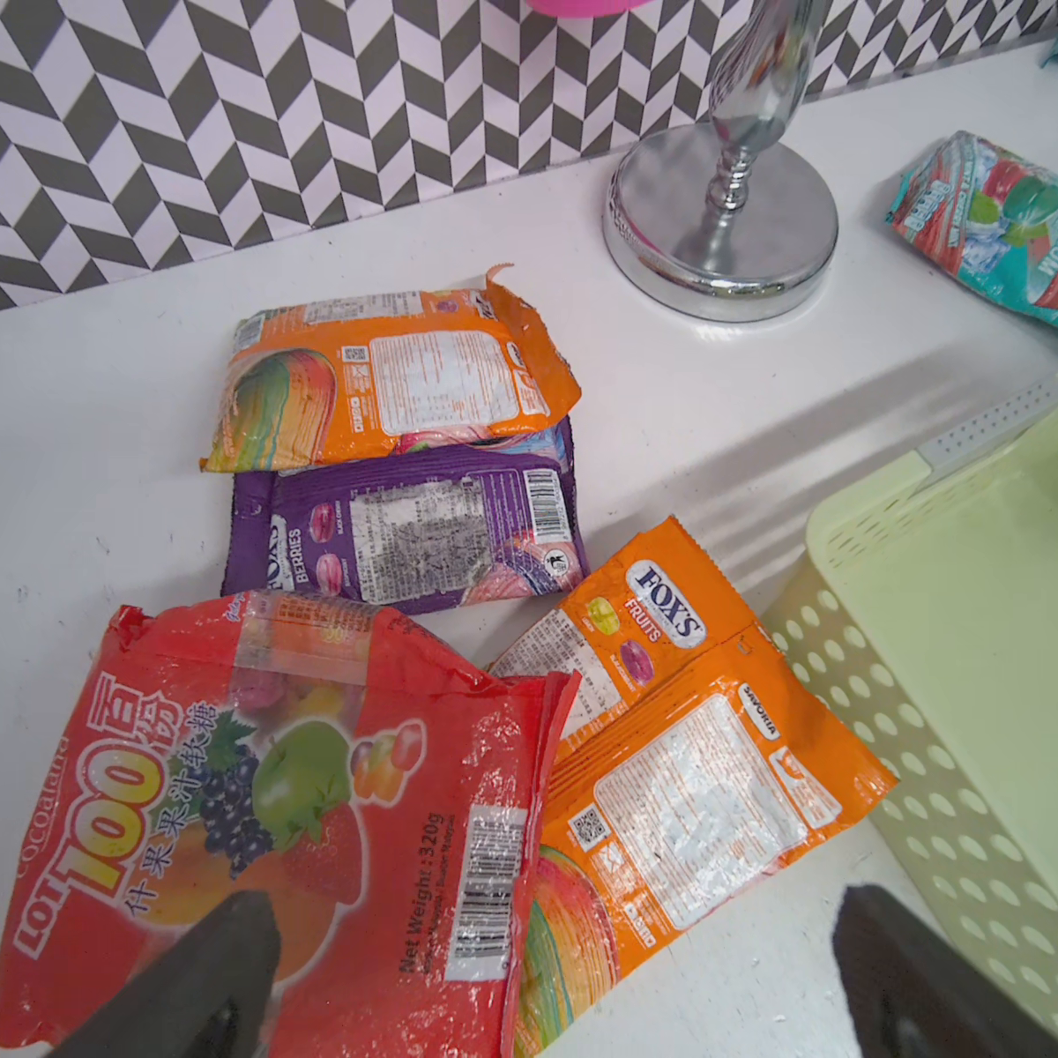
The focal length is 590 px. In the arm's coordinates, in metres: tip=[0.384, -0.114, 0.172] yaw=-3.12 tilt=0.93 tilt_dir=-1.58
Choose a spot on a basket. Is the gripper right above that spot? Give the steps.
Basket: pixel (1050, 607)
Spot straight below the gripper: (510, 889)
Offset right in the image ≈ 0.259 m
Offset up in the image ≈ 0.112 m
Image right, in the arm's axes = (cos(yaw), sin(yaw)) = (cos(-3.12), sin(-3.12)) = (-1.000, -0.022)
Image up, in the arm's axes = (-sin(yaw), cos(yaw)) = (0.022, -1.000)
Move = offset right × image right + offset up × image up = 0.259 × (-1.000, -0.022) + 0.112 × (0.022, -1.000) = (-0.257, -0.118) m
New position = tip + move = (0.384, -0.114) + (-0.257, -0.118) = (0.127, -0.232) m
Distance to move = √((-0.257)² + (-0.118)²) = 0.283 m
Lined up (within 0.02 m)? 0.283 ≥ 0.02, so no
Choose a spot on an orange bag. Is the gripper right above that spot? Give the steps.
Orange bag: pixel (374, 376)
Spot straight below the gripper: (510, 889)
Offset right in the image ≈ -0.064 m
Offset up in the image ≈ 0.199 m
Image right, in the arm's axes = (cos(yaw), sin(yaw)) = (cos(-3.12), sin(-3.12)) = (-1.000, -0.022)
Image up, in the arm's axes = (-sin(yaw), cos(yaw)) = (0.022, -1.000)
Move = offset right × image right + offset up × image up = -0.064 × (-1.000, -0.022) + 0.199 × (0.022, -1.000) = (0.068, -0.198) m
New position = tip + move = (0.384, -0.114) + (0.068, -0.198) = (0.452, -0.312) m
Distance to move = √(0.068² + (-0.198)²) = 0.209 m
Lined up (within 0.02 m)? 0.209 ≥ 0.02, so no
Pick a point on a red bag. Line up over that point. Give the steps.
Red bag: pixel (292, 751)
Spot straight below the gripper: (510, 889)
Offset right in the image ≈ -0.075 m
Offset up in the image ≈ 0.040 m
Image right, in the arm's axes = (cos(yaw), sin(yaw)) = (cos(-3.12), sin(-3.12)) = (-1.000, -0.022)
Image up, in the arm's axes = (-sin(yaw), cos(yaw)) = (0.022, -1.000)
Move = offset right × image right + offset up × image up = -0.075 × (-1.000, -0.022) + 0.040 × (0.022, -1.000) = (0.076, -0.038) m
New position = tip + move = (0.384, -0.114) + (0.076, -0.038) = (0.460, -0.152) m
Distance to move = √(0.076² + (-0.038)²) = 0.085 m
Lined up already (within 0.02 m)? 0.085 ≥ 0.02, so no
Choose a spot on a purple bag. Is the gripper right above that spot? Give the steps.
Purple bag: pixel (427, 531)
Spot straight below the gripper: (510, 889)
Offset right in the image ≈ -0.038 m
Offset up in the image ≈ 0.137 m
Image right, in the arm's axes = (cos(yaw), sin(yaw)) = (cos(-3.12), sin(-3.12)) = (-1.000, -0.022)
Image up, in the arm's axes = (-sin(yaw), cos(yaw)) = (0.022, -1.000)
Move = offset right × image right + offset up × image up = -0.038 × (-1.000, -0.022) + 0.137 × (0.022, -1.000) = (0.041, -0.136) m
New position = tip + move = (0.384, -0.114) + (0.041, -0.136) = (0.425, -0.250) m
Distance to move = √(0.041² + (-0.136)²) = 0.142 m
Lined up (within 0.02 m)? 0.142 ≥ 0.02, so no
